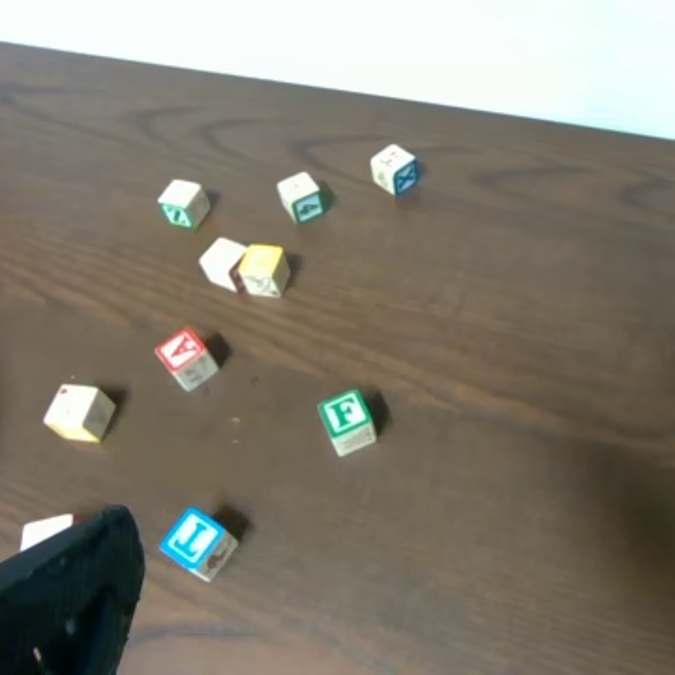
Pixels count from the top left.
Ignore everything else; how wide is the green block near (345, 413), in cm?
Close to 3.1 cm.
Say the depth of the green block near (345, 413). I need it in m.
That's 0.415 m.
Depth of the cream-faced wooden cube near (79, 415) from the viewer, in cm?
That's 42.6 cm.
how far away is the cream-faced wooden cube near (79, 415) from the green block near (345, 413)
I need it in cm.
roughly 19.0 cm
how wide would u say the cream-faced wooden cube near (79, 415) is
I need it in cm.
It's about 4.0 cm across.
